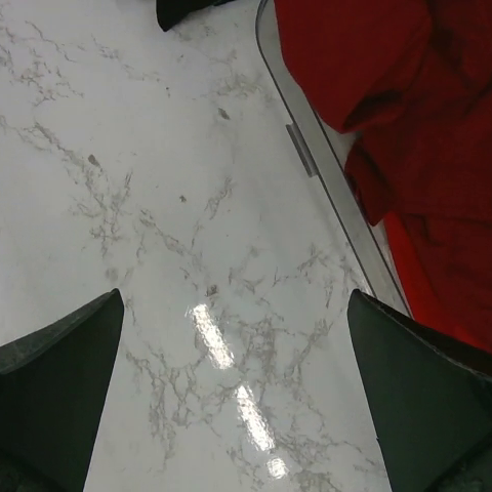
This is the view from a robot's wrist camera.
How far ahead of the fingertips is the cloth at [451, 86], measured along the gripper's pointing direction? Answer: That'd be 6.4in.
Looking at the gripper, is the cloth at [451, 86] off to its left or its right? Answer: Right!
